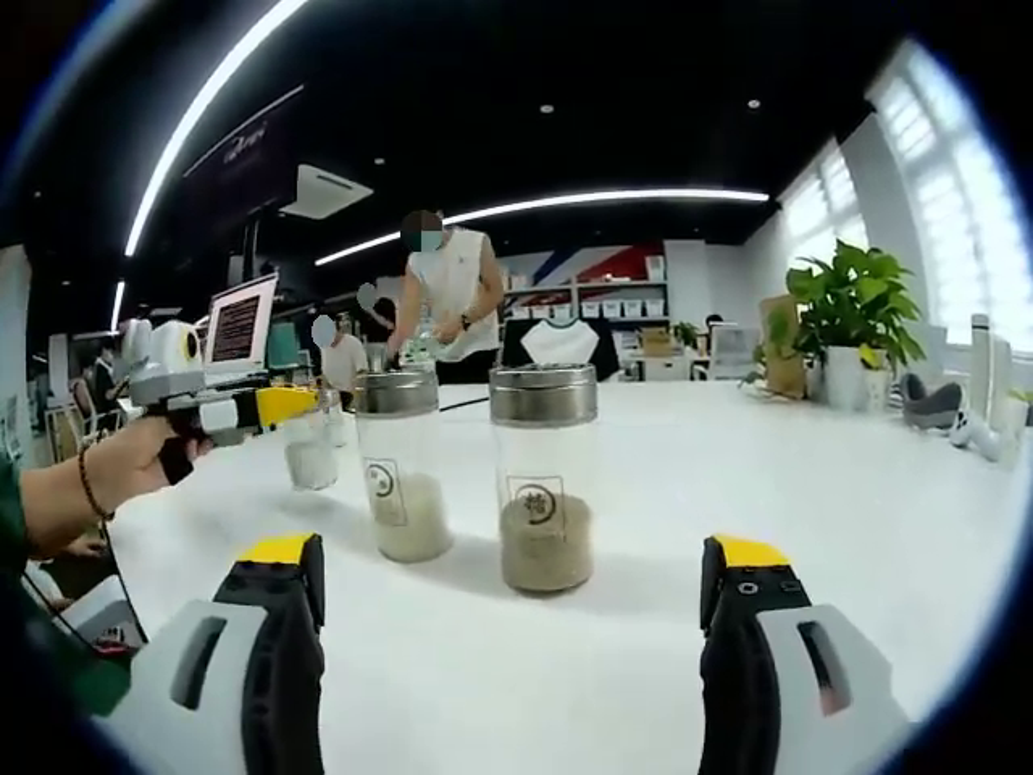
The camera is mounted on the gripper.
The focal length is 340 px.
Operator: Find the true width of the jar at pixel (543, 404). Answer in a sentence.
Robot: The physical width of the jar at pixel (543, 404) comes out to 5 cm.
